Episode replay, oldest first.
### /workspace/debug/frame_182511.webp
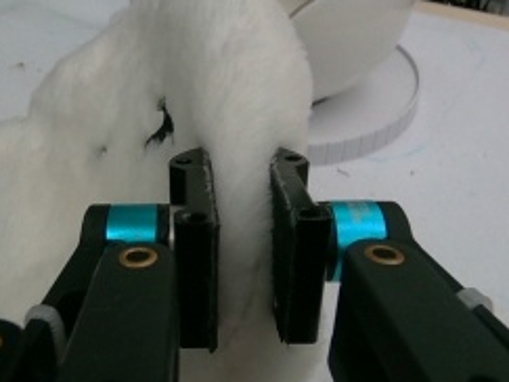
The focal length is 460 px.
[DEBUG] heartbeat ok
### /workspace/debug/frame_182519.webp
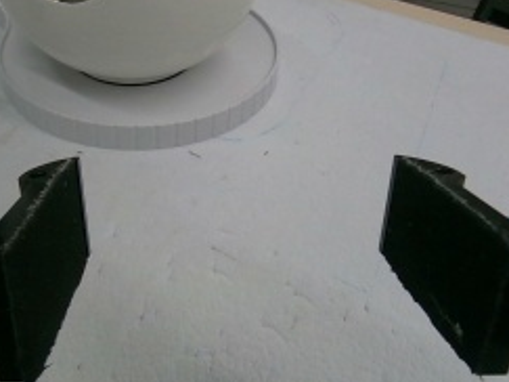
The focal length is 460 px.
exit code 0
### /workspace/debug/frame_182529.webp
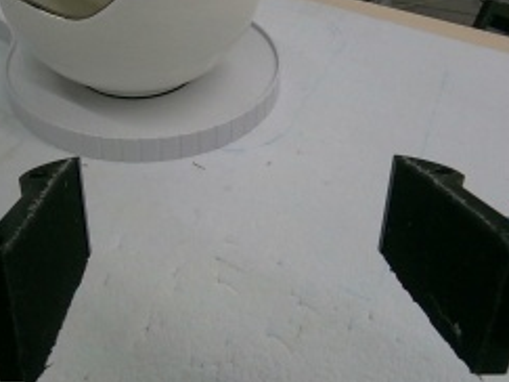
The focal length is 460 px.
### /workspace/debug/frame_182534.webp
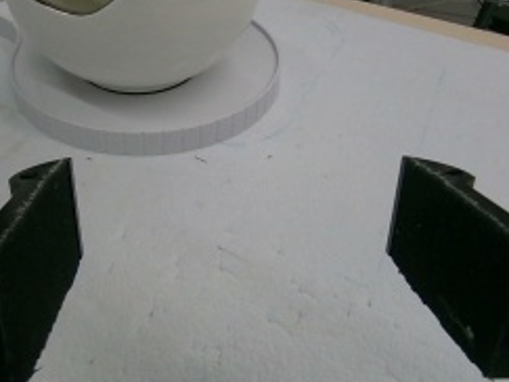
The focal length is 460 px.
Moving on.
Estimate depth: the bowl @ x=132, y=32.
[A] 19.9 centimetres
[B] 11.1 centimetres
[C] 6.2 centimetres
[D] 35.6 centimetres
[A] 19.9 centimetres
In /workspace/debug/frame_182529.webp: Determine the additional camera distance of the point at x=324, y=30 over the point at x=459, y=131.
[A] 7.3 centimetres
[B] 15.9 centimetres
[A] 7.3 centimetres
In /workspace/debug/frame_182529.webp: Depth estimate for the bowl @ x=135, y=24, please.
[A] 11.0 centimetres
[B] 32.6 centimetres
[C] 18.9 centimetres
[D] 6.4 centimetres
[C] 18.9 centimetres
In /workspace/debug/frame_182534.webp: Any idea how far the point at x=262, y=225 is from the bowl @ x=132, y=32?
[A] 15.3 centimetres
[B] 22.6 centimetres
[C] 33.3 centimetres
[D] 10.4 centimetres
[D] 10.4 centimetres
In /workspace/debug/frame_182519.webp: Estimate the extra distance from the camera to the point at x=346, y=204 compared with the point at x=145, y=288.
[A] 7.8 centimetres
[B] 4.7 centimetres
[B] 4.7 centimetres
